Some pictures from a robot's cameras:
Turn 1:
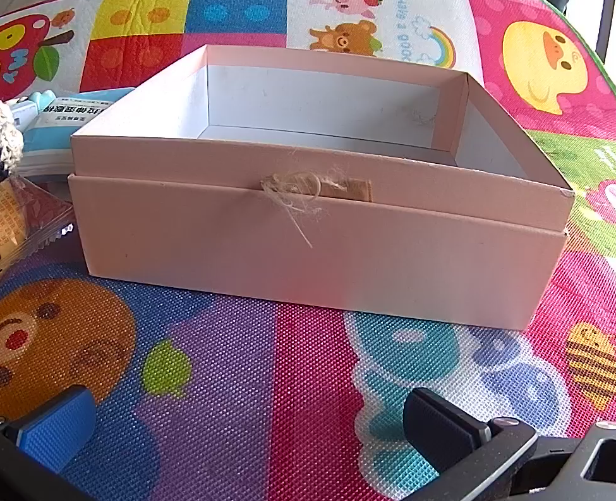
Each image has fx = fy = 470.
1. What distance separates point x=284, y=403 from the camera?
0.154 m.
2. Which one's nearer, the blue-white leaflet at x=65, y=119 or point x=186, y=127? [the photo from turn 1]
The blue-white leaflet at x=65, y=119.
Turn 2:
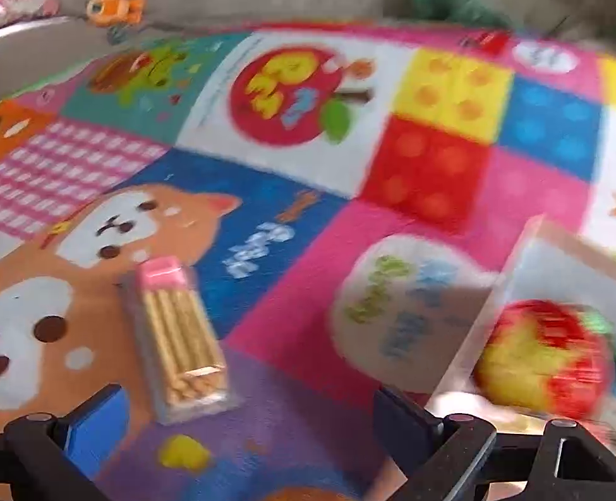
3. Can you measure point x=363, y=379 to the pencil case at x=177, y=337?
0.103 m.
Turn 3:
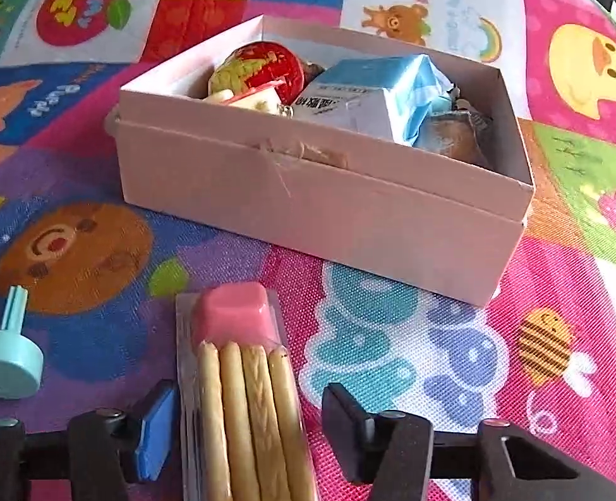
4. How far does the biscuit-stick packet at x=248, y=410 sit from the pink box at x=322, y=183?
0.110 m.
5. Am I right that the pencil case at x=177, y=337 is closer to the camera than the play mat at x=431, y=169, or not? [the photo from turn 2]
Yes.
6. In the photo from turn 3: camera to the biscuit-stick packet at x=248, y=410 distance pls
0.121 m.
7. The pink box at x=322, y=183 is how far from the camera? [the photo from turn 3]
0.202 m.
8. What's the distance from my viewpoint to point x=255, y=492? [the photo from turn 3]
0.101 m.
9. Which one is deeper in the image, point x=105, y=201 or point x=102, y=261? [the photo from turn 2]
Point x=105, y=201.
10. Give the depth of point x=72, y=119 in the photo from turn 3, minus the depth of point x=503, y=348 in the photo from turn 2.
0.117 m.
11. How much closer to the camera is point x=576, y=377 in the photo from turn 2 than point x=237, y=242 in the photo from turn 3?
0.045 m.
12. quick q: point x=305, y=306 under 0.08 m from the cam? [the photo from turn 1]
No.
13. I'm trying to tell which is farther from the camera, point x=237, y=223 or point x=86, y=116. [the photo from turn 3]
Point x=86, y=116.
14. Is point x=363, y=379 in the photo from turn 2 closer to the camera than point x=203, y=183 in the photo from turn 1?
No.
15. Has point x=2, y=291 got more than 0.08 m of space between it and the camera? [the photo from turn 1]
Yes.
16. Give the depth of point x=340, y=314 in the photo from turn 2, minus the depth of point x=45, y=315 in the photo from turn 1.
0.115 m.
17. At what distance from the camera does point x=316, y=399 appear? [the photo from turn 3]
0.169 m.
